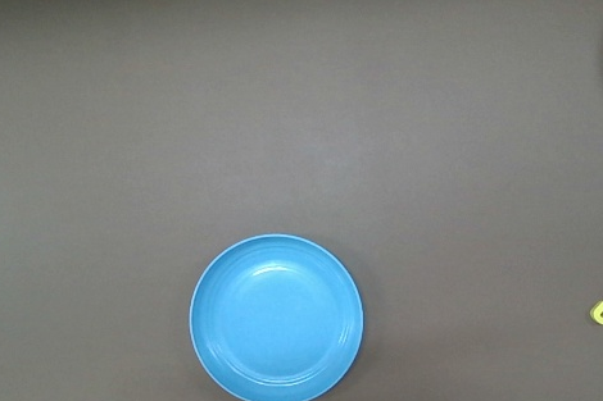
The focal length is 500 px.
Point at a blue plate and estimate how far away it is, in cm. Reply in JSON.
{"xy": [275, 315], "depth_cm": 58.3}
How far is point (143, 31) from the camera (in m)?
0.583
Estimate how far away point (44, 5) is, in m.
0.585
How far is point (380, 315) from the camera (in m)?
0.587
